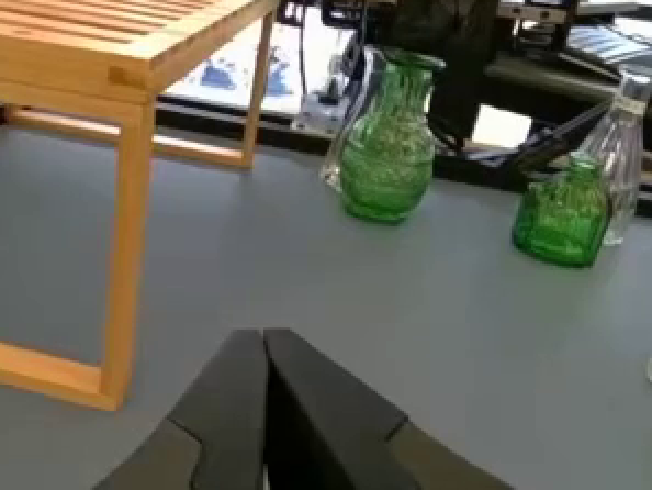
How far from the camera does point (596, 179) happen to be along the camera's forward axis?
0.60m

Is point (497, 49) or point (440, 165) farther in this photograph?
point (497, 49)

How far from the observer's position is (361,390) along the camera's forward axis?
8.5 cm

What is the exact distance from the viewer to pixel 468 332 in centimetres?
47.4

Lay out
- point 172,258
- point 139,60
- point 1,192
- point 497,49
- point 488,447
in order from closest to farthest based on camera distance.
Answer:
point 139,60 → point 488,447 → point 172,258 → point 1,192 → point 497,49

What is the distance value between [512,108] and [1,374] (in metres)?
0.89

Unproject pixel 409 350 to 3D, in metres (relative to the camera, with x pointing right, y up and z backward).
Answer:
(0.047, -0.062, -0.438)

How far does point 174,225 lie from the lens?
52.7 cm

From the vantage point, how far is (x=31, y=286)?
16.06 inches

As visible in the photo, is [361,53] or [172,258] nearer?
[172,258]

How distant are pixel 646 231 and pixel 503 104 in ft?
1.33

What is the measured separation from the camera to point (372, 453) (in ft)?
0.23

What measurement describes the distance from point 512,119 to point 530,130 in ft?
0.10

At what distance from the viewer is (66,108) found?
0.27 metres

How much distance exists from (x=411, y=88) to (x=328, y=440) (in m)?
0.53

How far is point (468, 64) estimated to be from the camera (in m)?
1.07

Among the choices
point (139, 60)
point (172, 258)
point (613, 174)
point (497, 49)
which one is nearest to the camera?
point (139, 60)

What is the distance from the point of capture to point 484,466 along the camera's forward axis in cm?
35.8

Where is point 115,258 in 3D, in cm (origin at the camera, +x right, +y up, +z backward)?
(-8.9, -0.6, -29.2)

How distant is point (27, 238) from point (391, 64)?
1.011 ft

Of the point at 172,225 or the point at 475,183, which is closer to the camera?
the point at 172,225

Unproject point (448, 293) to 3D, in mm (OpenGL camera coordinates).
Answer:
(82, -33, -517)

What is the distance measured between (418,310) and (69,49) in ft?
0.98
